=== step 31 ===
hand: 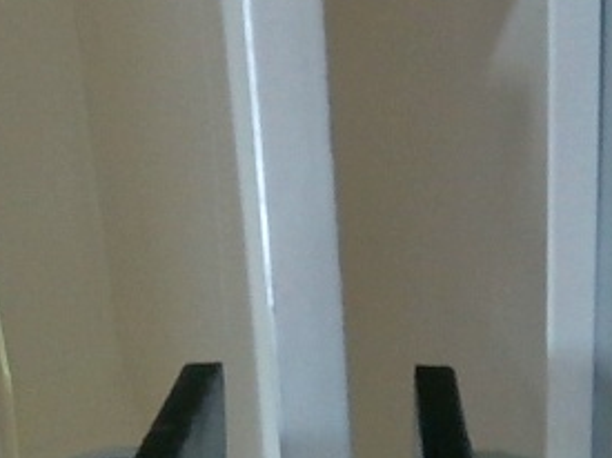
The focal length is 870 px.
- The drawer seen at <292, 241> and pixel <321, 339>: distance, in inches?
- Around 0.7 in.
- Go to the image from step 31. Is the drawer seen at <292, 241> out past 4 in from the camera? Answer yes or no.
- Yes.
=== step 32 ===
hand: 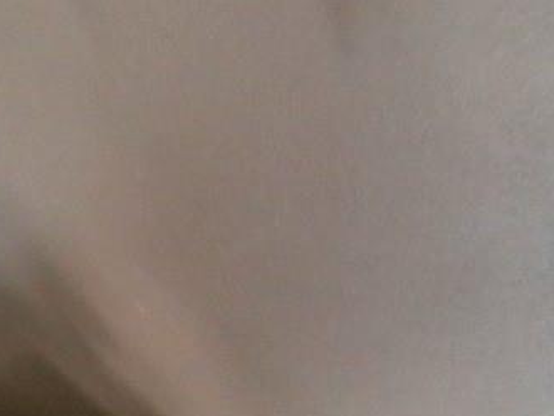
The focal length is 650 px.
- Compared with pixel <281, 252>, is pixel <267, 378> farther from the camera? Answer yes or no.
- Yes.
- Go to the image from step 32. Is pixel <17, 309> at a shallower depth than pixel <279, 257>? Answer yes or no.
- No.
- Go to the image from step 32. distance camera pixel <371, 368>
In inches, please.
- Around 13.0 in.
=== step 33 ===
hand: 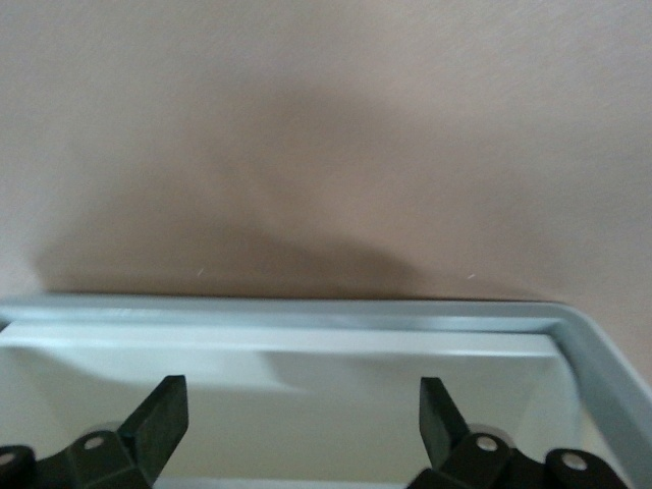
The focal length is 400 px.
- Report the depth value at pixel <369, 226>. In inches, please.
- Around 6.6 in.
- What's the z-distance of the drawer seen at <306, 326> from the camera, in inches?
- Around 6.9 in.
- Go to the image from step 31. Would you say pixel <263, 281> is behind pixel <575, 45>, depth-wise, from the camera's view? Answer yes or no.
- No.
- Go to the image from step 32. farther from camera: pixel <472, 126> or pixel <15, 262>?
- Pixel <15, 262>.
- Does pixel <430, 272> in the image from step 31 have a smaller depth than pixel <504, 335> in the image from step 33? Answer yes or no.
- No.
